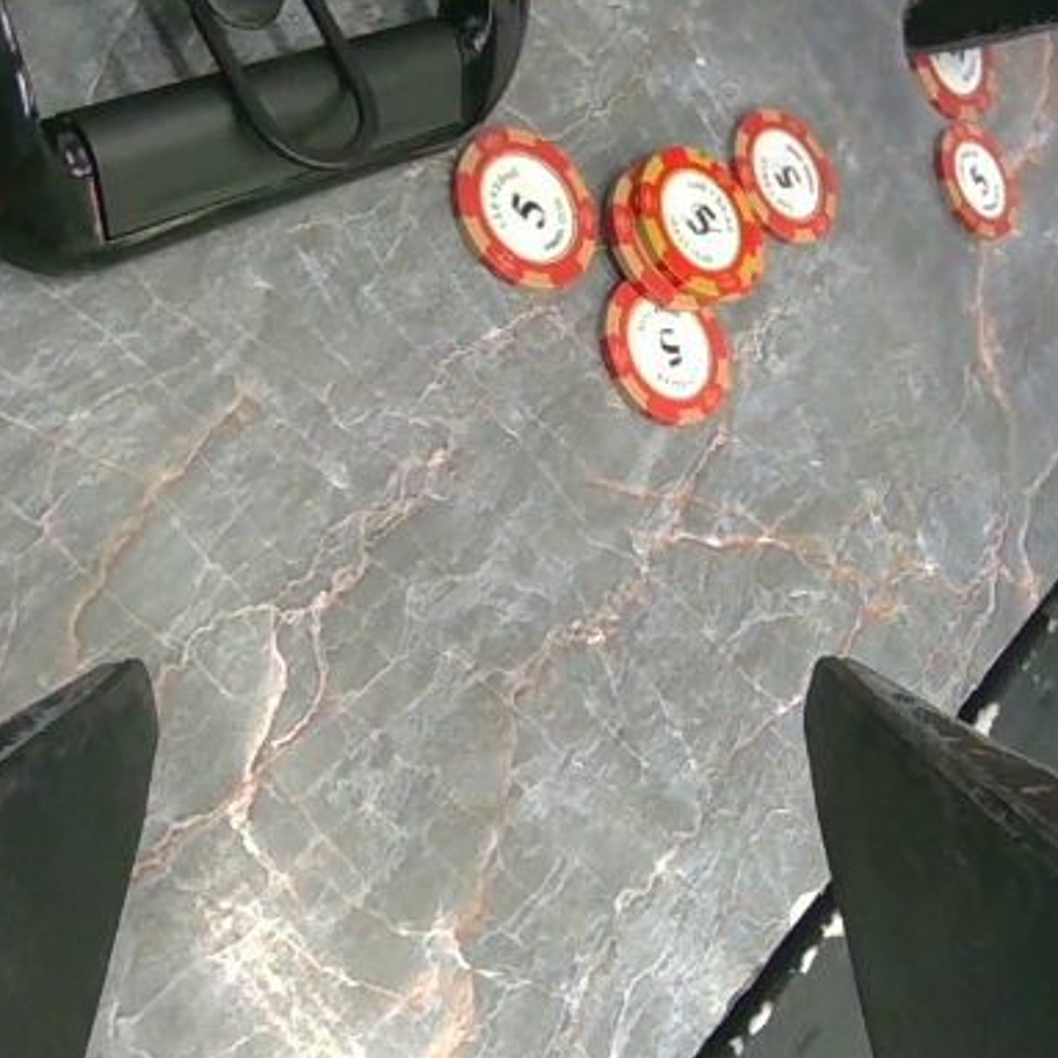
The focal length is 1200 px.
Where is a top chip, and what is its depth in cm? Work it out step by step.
Pixel: (697, 233)
Opposite edges: (657, 152), (728, 296)
Apparent size = √((728 - 657)² + (296 - 152)²) = 161 px
True size ≈ 4.0 cm
Depth = focal length × true size / apparent size = 1200 × 4.0 / 161 = 29.8 cm
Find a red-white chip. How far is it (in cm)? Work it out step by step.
Pixel: (984, 200)
Opposite edges: (952, 125), (999, 237)
Apparent size = √((999 - 952)² + (237 - 125)²) = 121 px
True size ≈ 4.0 cm
Depth = focal length × true size / apparent size = 1200 × 4.0 / 121 = 39.7 cm
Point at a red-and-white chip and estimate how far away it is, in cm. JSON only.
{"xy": [520, 194], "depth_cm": 28.0}
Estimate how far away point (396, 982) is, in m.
0.229
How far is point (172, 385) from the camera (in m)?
0.226
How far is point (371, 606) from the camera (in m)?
0.241
